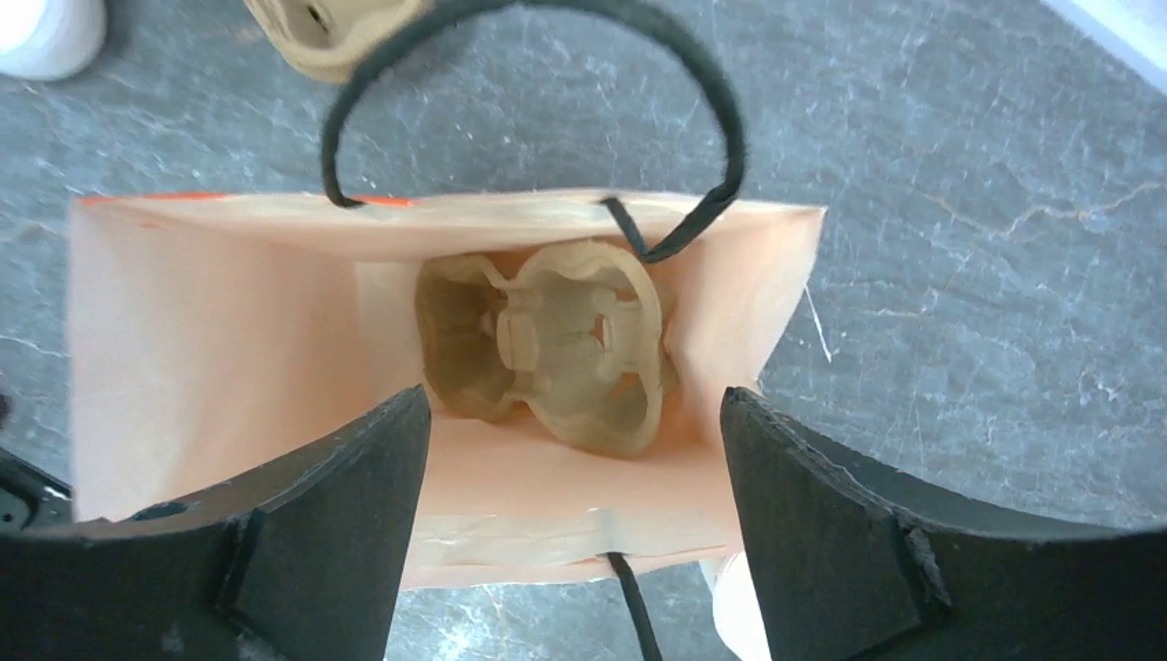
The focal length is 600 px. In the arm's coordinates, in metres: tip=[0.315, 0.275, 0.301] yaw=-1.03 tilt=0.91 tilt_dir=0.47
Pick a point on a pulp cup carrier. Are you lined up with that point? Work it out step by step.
Pulp cup carrier: pixel (551, 346)
Spot straight below the gripper: (546, 367)
Offset right in the picture ≈ 0.002 m
Offset up in the picture ≈ 0.011 m
Picture right, in the arm's axes = (cos(yaw), sin(yaw)) = (cos(-1.03), sin(-1.03)) = (0.515, -0.857)
Picture up, in the arm's axes = (-sin(yaw), cos(yaw)) = (0.857, 0.515)
Move = offset right · picture right + offset up · picture up = 0.002 · (0.515, -0.857) + 0.011 · (0.857, 0.515) = (0.010, 0.004) m
New position = tip + move = (0.315, 0.275) + (0.010, 0.004) = (0.325, 0.279) m
Length of the move = √(0.010² + 0.004²) = 0.011 m
Lined up (within 0.02 m)? 0.011 < 0.02, so yes
